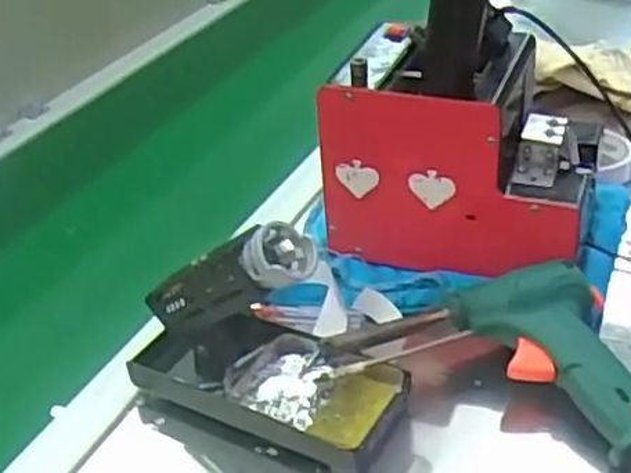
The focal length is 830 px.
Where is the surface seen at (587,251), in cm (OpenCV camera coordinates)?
(20.4, 1.1, 61.9)

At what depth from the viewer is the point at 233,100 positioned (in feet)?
3.536

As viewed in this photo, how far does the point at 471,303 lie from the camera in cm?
52.2

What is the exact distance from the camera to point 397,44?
1.989 feet

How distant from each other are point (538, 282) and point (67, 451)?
316 millimetres

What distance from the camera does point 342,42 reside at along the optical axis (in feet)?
3.515

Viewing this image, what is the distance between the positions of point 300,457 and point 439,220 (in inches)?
7.69

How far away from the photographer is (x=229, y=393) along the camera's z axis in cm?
50.6

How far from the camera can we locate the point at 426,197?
571 mm

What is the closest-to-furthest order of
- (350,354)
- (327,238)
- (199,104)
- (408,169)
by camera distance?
(350,354), (408,169), (327,238), (199,104)

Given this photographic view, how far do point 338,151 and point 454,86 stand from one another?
10.1 centimetres

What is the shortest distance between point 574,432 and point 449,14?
0.267m

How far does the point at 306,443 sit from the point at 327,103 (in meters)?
0.222

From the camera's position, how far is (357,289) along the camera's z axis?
0.601 m

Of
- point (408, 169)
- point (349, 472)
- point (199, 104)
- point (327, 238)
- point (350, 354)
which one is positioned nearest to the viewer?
point (349, 472)

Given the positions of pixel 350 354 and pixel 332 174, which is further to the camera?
pixel 332 174

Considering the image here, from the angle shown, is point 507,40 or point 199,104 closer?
point 507,40

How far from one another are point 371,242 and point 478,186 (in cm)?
10.0

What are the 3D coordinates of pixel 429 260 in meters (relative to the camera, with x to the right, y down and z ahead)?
(0.084, 0.018, 0.608)

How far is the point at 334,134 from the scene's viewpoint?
56.5cm

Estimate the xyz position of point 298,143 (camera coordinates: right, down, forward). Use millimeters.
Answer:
(-23, -125, 1110)

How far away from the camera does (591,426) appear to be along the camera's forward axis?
48.4 cm

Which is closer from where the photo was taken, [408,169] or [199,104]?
[408,169]
